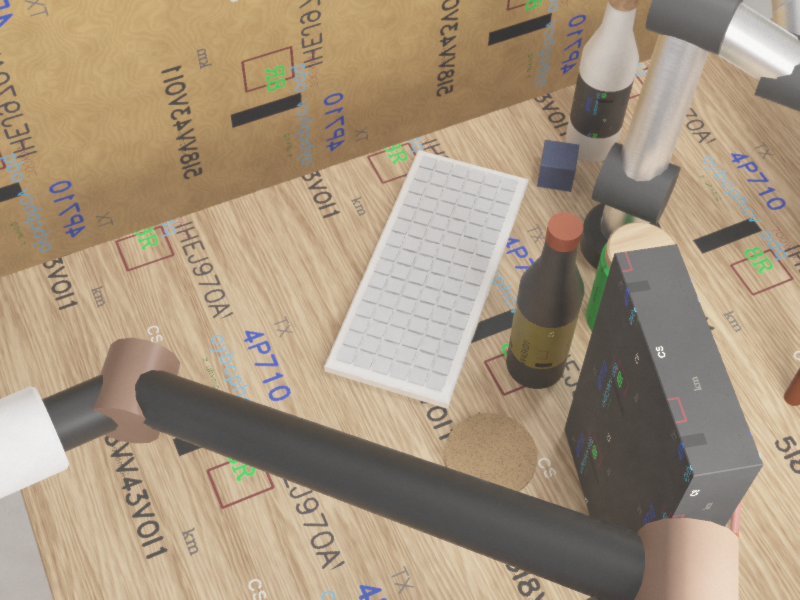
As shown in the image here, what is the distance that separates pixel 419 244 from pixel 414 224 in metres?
0.03

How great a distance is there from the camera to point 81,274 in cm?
125.1

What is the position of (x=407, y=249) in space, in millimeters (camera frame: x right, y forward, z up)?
(8, 1255, 54)

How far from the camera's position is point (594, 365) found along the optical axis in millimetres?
1014

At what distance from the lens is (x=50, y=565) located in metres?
1.07

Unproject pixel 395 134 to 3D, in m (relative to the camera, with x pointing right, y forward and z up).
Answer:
(-0.007, 1.712, 0.241)

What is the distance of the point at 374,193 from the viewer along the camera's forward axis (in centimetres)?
131.7

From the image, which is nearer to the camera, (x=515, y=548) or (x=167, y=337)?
(x=515, y=548)

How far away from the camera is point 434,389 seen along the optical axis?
1163mm

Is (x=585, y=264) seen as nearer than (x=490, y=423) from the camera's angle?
No

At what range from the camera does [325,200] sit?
1311 mm

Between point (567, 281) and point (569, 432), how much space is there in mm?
171

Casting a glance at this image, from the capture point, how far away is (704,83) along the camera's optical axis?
1.42 m

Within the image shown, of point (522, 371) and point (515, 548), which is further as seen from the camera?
point (522, 371)

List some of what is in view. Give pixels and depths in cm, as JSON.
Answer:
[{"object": "coaster", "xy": [493, 450], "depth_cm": 113.9}, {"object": "bottle", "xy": [547, 307], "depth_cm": 106.3}]

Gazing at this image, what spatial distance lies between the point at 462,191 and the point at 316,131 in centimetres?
39.4

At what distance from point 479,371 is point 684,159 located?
375mm

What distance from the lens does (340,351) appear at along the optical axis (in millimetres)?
1183
